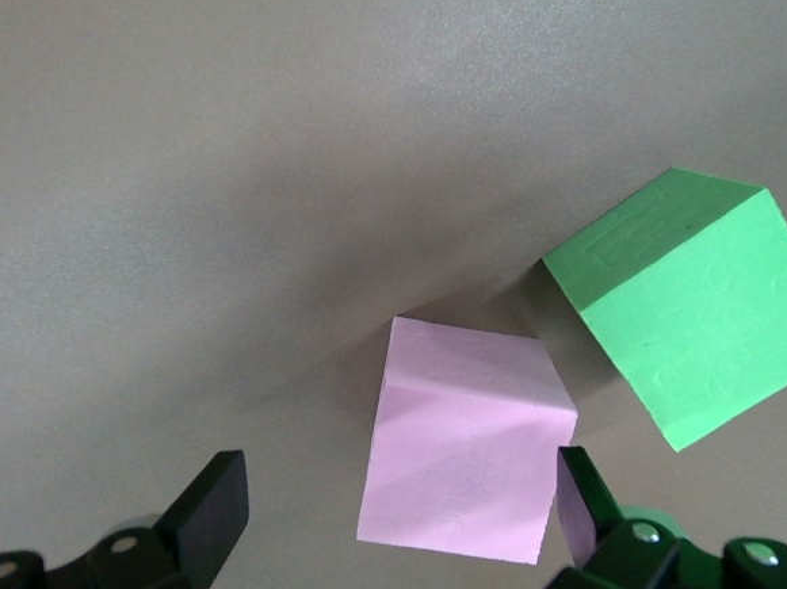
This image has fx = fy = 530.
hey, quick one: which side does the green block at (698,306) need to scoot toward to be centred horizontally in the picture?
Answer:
left
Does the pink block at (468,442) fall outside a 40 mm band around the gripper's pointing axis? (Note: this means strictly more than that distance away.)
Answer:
Nope
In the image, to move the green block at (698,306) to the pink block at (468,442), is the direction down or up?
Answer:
down
